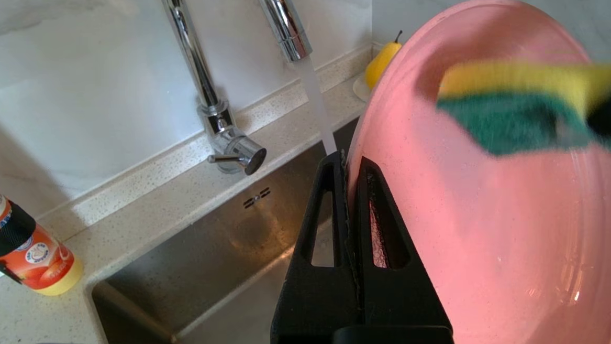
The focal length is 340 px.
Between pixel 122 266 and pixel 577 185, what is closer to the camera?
pixel 577 185

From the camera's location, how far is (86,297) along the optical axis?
41.4 centimetres

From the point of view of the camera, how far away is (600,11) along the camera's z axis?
0.370 meters

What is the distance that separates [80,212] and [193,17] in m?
0.305

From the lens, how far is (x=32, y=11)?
1.140ft

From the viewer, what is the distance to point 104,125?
1.447ft

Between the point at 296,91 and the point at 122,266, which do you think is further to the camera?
the point at 296,91

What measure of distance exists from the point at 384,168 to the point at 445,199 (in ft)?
0.148

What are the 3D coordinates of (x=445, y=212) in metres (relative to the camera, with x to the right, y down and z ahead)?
(0.071, 0.020, 0.170)

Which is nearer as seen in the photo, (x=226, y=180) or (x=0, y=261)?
(x=0, y=261)

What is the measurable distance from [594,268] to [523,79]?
119mm

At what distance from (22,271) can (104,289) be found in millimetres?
92

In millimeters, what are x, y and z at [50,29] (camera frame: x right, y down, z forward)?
(-268, -150, 363)

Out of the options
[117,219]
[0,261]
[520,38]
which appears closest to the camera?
[520,38]

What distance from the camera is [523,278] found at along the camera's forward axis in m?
0.186

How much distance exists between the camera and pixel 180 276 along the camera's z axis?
50.8cm

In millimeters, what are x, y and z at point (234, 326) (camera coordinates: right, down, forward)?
(-118, 256, 558)

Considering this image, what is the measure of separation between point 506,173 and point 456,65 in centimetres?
6.9

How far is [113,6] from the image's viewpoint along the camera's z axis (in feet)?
1.261

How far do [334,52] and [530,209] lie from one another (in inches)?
18.80

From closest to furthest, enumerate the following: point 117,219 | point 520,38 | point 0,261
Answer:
point 520,38
point 0,261
point 117,219

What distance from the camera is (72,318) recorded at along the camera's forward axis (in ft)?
1.294

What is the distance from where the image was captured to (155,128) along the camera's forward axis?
483 millimetres
